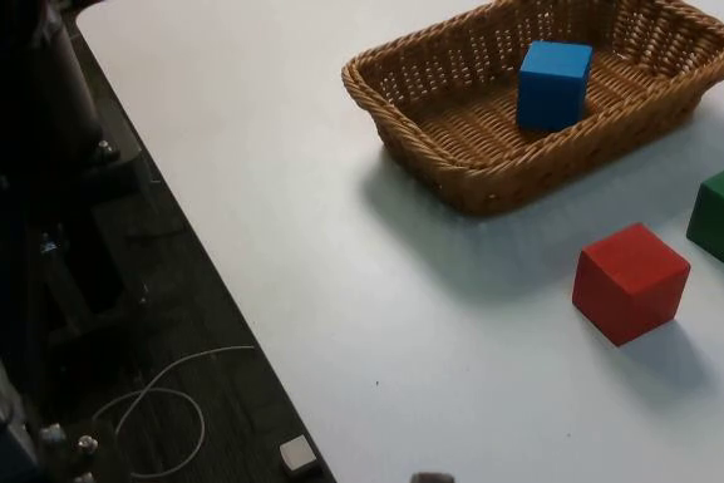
1. Of the two upright gridlines in a rule-of-thirds overlay, which one, right or left, is more distant from the blue cube located at column 553, row 74?
Left
2. If this photo were flipped upside down, would the blue cube located at column 553, row 74 appear below the red cube located at column 631, row 276?
Yes
3. If this photo were flipped upside down, would the red cube located at column 631, row 276 appear below the blue cube located at column 553, row 74?
No
